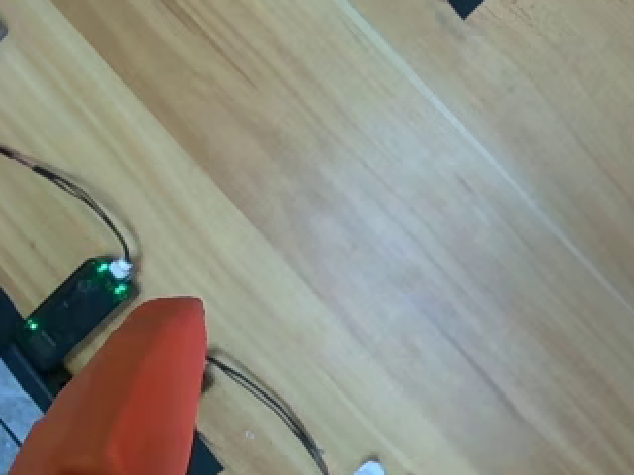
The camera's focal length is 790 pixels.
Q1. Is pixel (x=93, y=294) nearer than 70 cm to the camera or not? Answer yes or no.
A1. Yes

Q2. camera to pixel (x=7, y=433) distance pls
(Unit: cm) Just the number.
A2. 35.5

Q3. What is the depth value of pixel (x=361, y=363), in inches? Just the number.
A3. 12.9

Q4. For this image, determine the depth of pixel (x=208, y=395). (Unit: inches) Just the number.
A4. 13.7

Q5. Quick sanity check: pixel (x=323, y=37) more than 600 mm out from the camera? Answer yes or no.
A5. No

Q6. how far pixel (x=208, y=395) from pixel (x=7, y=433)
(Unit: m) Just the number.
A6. 0.090

